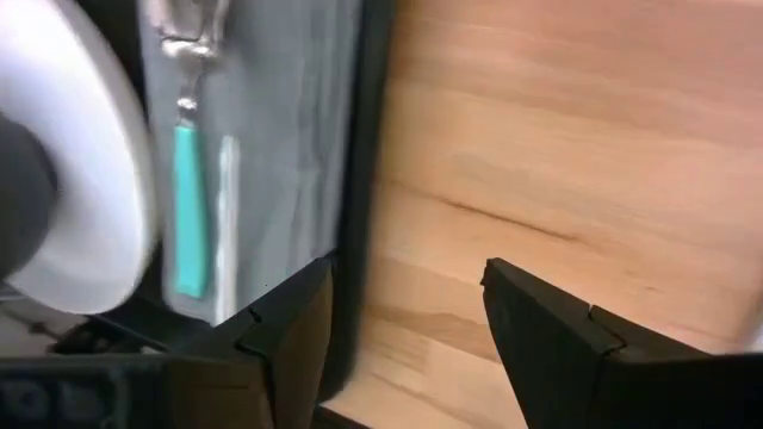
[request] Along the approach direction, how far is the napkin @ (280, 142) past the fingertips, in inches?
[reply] 3.8
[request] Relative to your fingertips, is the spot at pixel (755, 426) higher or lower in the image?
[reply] Lower.
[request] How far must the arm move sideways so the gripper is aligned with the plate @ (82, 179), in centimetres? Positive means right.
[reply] -21.7
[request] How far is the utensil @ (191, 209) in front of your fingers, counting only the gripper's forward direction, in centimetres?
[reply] 12.0
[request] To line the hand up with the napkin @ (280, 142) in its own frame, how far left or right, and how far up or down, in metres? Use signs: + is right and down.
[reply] [-0.060, -0.022]
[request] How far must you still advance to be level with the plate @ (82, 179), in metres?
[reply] 0.162
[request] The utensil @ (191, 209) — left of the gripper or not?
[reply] Yes.
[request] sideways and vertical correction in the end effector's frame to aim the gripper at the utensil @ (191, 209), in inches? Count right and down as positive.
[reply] [-4.8, 0.9]
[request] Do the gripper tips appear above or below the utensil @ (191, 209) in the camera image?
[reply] Below.
